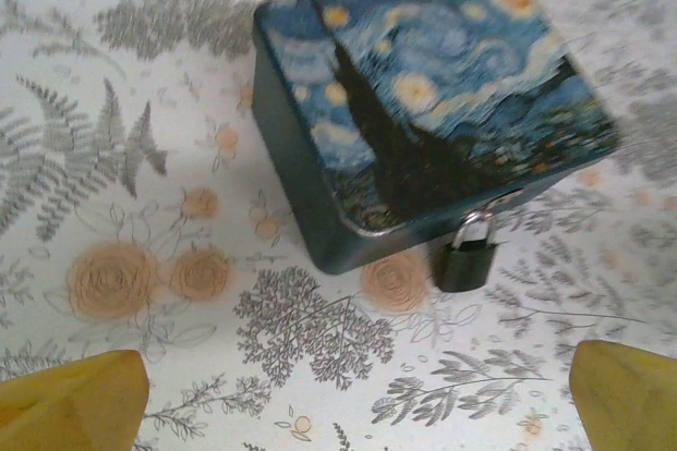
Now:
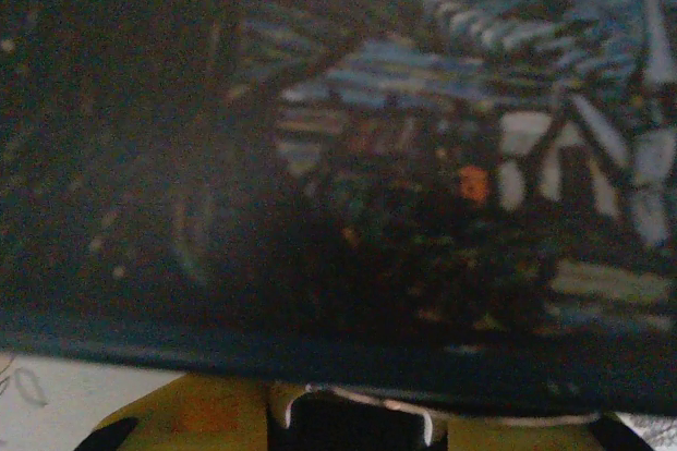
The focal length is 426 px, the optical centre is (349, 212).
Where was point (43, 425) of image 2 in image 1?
[299, 250]
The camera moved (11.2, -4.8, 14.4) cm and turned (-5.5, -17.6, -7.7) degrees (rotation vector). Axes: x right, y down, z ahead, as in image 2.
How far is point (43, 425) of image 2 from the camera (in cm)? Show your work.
Same point in image 1: (299, 250)
Lens distortion: small
Without the rotation = (299, 250) rotated by (5.5, 17.6, 7.7) degrees = (429, 211)
Disparity in x = 429 - 43 = 386 px
Pixels from centre = 429 - 349 = 80 px
Depth = (focal length · move right - pixels from centre · move ahead) / disparity = (426 · 11.2 - 80 · 14.4) / 386 = (4771.2 - 1152) / 386 = 3619.2 / 386 = 9.4 cm
